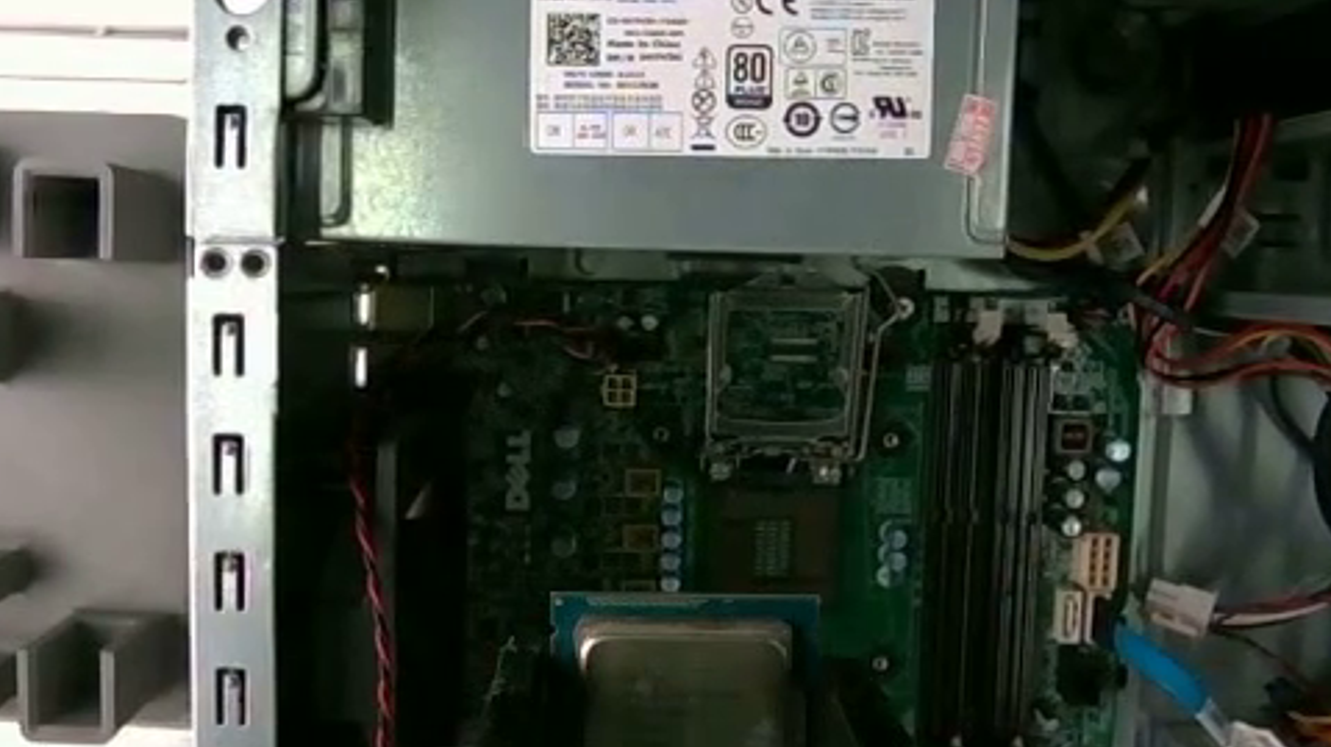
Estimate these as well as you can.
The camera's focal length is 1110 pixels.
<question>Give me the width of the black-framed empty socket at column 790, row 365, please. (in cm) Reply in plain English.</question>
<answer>I'd say 5.0 cm.</answer>
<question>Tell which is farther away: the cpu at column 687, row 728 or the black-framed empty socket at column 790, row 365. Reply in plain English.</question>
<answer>I think the black-framed empty socket.</answer>
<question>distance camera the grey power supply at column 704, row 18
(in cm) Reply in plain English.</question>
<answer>It's about 21.2 cm away.</answer>
